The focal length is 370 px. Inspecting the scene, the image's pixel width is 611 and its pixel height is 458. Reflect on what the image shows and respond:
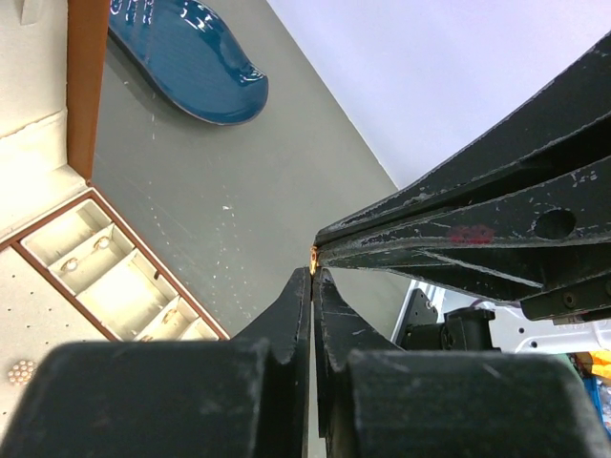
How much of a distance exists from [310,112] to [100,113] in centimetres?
31.4

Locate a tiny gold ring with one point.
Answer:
[313,257]

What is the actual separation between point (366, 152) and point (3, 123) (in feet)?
1.778

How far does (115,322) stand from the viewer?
26.9cm

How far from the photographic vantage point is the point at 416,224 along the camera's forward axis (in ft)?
0.388

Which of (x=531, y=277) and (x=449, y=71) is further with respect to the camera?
(x=449, y=71)

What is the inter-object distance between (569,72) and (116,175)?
35.7cm

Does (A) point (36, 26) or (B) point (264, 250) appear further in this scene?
(B) point (264, 250)

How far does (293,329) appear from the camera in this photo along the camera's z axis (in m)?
0.086

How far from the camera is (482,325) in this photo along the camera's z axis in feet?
1.554

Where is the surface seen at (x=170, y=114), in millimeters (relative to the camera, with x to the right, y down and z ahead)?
(-154, -126, 407)

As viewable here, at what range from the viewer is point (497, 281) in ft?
0.481

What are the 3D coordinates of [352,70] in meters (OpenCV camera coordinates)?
(0.076, -0.287, 0.668)

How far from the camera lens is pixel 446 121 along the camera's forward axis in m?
0.661

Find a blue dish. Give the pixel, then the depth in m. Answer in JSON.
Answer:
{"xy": [186, 58], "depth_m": 0.426}

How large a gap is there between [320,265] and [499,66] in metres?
0.581

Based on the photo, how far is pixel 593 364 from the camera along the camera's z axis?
2.469m

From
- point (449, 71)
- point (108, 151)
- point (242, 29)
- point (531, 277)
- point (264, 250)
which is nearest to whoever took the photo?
point (531, 277)

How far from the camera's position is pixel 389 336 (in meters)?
0.567
